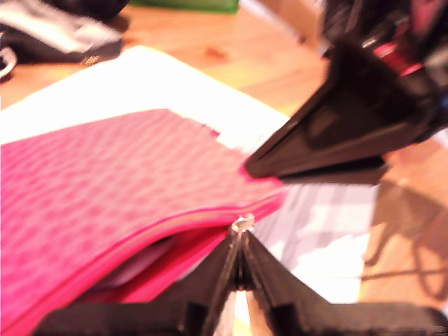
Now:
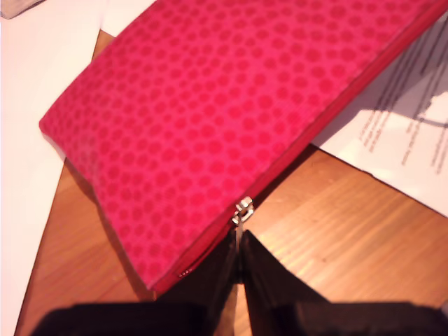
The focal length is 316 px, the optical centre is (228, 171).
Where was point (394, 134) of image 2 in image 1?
hidden
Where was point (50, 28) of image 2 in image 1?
out of view
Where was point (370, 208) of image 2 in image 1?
out of view
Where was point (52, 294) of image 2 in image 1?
out of view
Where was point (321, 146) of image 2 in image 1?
hidden
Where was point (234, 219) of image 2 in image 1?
moved
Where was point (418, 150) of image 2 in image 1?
hidden
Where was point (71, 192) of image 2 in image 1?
out of view
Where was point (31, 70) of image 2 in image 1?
out of view
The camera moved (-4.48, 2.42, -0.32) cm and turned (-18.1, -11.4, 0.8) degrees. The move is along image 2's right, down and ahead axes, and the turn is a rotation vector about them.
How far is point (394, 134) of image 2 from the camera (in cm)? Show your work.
In image 1: hidden, so can't triangulate
Depth ≈ 21.9 cm
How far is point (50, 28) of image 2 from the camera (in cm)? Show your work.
In image 1: out of view, so can't triangulate
Depth ≈ 23.9 cm
